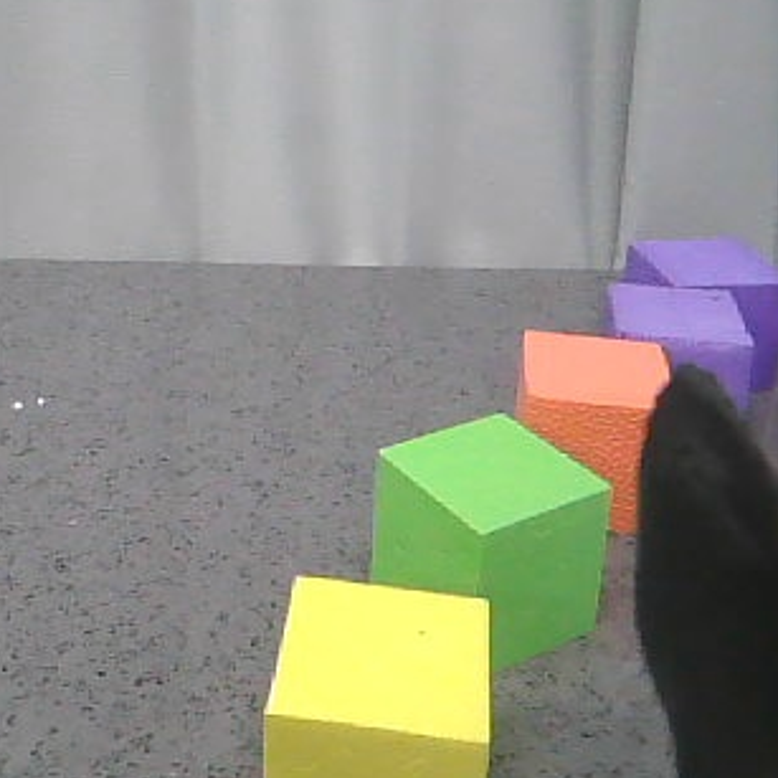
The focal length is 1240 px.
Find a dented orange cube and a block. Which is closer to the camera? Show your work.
Dented orange cube: pixel (589, 389), depth ≈ 50.8 cm
Block: pixel (381, 688), depth ≈ 34.4 cm
Comparison: 34.4 < 50.8
Answer: block
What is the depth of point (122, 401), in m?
0.616
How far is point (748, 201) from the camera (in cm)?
75.7
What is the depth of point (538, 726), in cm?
41.7
